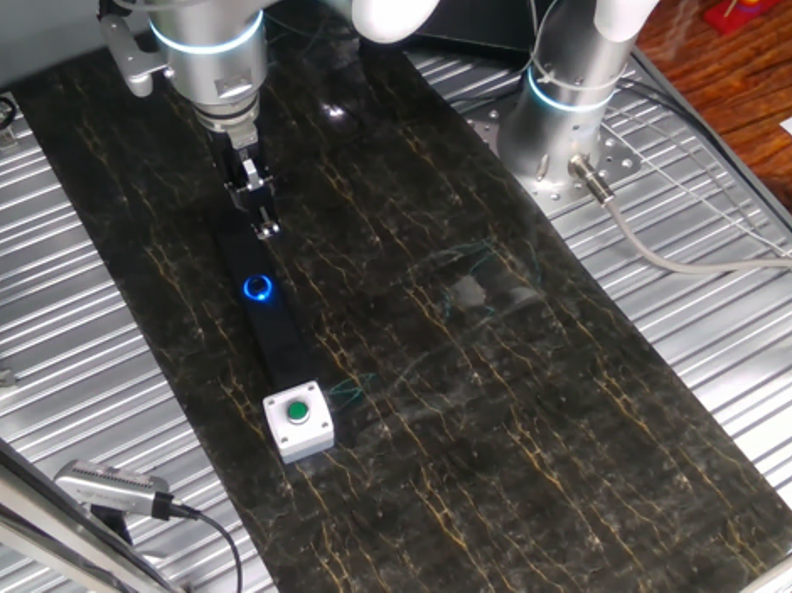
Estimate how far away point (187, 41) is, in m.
0.67
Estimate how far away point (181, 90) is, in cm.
74.2
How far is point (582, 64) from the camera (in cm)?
100.8
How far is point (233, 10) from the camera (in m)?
0.66
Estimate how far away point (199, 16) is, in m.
0.65
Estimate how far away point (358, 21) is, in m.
0.64
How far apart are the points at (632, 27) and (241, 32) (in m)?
0.53
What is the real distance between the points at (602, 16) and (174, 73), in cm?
51.7
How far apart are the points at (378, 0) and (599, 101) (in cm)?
56.0
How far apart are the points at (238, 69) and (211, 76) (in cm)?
2.5
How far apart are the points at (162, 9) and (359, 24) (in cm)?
16.5
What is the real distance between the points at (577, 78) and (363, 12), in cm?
49.4
